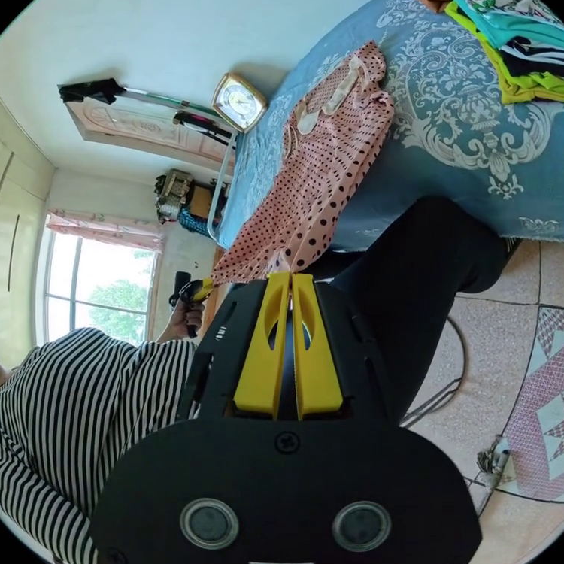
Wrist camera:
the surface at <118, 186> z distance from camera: 3.252 m.
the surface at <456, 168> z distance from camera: 0.271 m.
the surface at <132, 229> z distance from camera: 3.479 m.
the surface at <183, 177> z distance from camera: 3.019 m.
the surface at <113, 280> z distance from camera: 3.620 m.
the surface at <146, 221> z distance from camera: 3.610 m.
